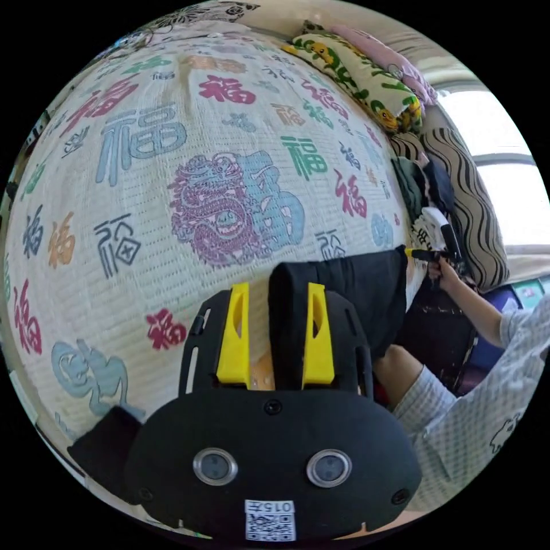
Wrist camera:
- Which sits in front relative to the camera, the spot at pixel column 332, row 251 or the spot at pixel column 387, row 387?
- the spot at pixel column 332, row 251
- Give the 3D distance separating the spot at pixel column 393, row 327 and the spot at pixel column 324, row 162. A rough figure will do.
- Around 58 cm, point to point.
- How much more distant from the viewpoint is the spot at pixel column 394, row 182 than the spot at pixel column 393, row 327? A rough figure will do.
- 11 cm, approximately.
- Report the depth value at the spot at pixel column 385, row 259. A rough figure will do.
- Depth: 43 cm.
- Farther one, the spot at pixel column 392, row 231 or the spot at pixel column 324, row 162?
- Looks like the spot at pixel column 392, row 231.
- Taking depth into account, what's the distance between the spot at pixel column 385, row 259 and the spot at pixel column 332, row 251? A rough figure will do.
- About 24 cm, straight-line.
